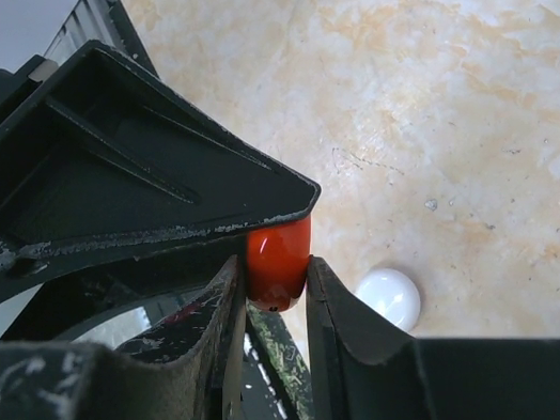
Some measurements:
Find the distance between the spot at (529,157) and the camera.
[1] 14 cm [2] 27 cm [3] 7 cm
[2] 27 cm
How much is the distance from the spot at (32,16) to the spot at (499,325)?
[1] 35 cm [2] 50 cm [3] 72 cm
[3] 72 cm
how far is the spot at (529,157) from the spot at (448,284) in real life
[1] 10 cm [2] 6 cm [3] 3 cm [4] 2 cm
[1] 10 cm
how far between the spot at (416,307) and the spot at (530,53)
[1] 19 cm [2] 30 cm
[1] 19 cm
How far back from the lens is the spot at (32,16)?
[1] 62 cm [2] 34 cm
[1] 62 cm
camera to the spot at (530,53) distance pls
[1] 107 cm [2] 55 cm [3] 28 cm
[3] 28 cm
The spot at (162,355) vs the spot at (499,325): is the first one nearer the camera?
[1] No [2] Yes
[2] Yes
